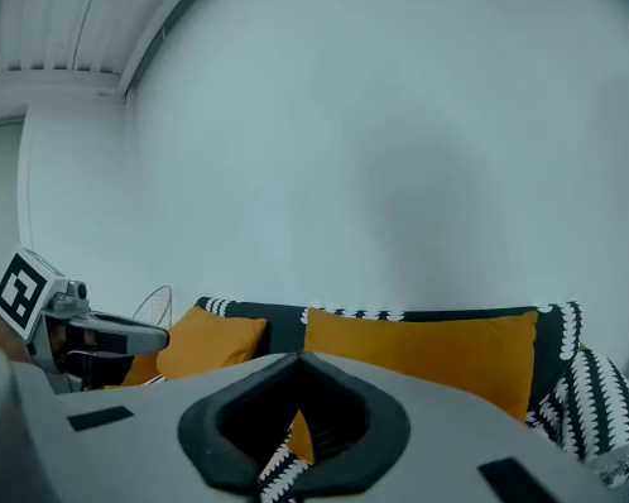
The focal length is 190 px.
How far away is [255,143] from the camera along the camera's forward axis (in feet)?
2.013

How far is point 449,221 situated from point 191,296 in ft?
4.114

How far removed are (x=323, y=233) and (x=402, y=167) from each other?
0.274m

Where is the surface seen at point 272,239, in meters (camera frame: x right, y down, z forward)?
(-0.147, -0.042, 0.651)

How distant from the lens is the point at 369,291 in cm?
52.2

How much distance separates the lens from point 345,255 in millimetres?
539

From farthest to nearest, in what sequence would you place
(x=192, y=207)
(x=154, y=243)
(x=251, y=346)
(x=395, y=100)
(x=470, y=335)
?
(x=154, y=243) → (x=192, y=207) → (x=251, y=346) → (x=395, y=100) → (x=470, y=335)

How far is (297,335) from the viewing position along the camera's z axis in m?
0.582

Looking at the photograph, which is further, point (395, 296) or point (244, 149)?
point (244, 149)

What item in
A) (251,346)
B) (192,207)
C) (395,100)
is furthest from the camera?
(192,207)

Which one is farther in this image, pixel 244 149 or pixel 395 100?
pixel 244 149

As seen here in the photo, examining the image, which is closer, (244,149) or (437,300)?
(437,300)

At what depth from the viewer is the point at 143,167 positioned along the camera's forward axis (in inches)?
43.20

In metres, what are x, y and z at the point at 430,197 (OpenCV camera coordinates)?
(0.274, -0.127, 0.410)

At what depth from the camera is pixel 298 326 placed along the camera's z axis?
58.9 cm

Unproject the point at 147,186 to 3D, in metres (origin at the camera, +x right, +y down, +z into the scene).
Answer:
(-1.275, -0.513, 1.121)

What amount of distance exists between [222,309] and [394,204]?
798 mm

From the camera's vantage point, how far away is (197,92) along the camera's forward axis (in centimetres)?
72.7

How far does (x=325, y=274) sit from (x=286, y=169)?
35.4 cm

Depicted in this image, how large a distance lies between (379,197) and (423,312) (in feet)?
1.046

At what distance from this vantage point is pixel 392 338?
1.216ft

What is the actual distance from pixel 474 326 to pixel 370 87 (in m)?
0.619

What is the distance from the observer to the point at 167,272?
1.111m
